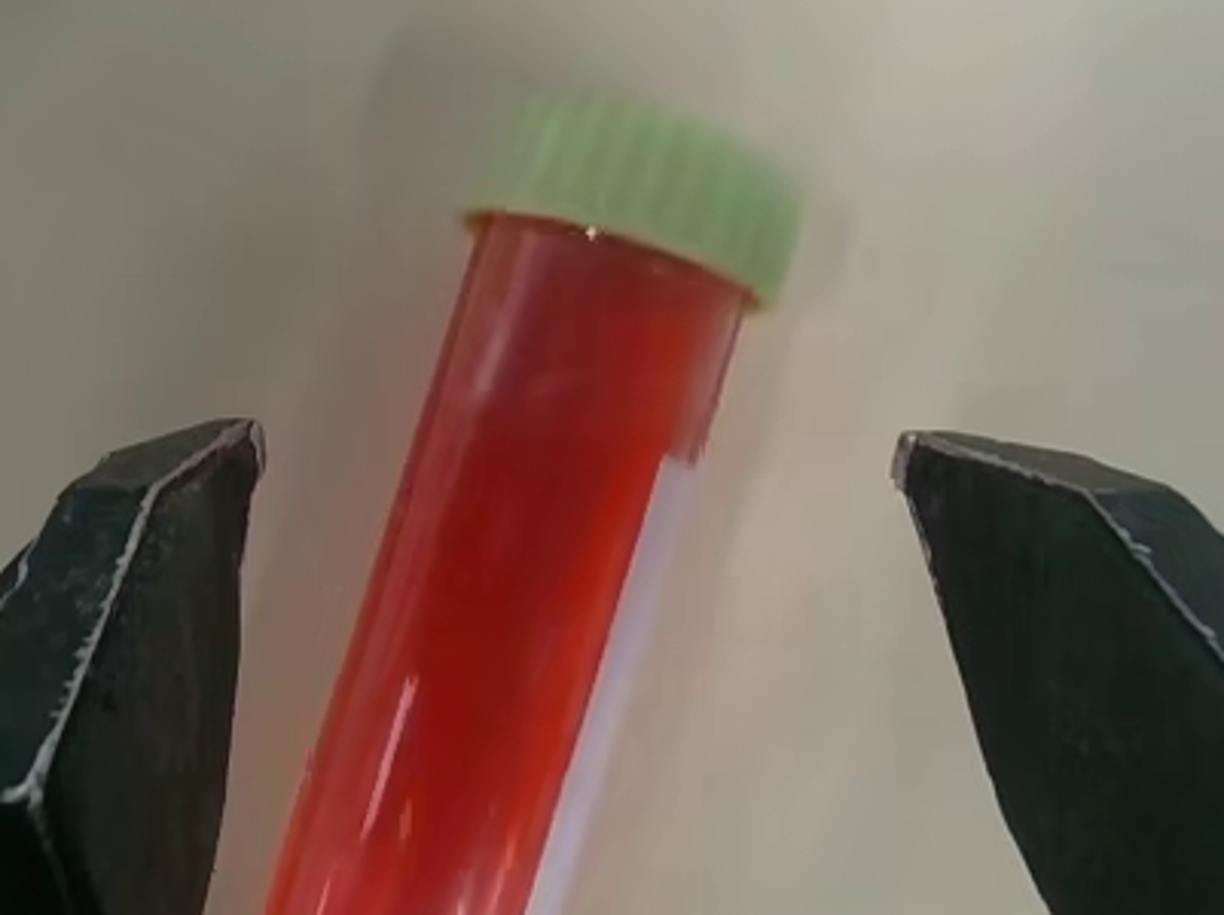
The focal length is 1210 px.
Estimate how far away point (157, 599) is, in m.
0.073
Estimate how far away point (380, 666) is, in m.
0.125
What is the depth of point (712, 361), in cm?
12.8
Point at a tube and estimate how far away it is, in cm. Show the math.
Position in the image: (523, 577)
Edges: (391, 510), (635, 597)
Apparent size = sqrt((635 - 391)^2 + (597 - 510)^2) = 259 px
Physical size ≈ 2.7 cm
Distance = focal length * physical size / apparent size = 1210 * 2.7 / 259 = 12.6 cm
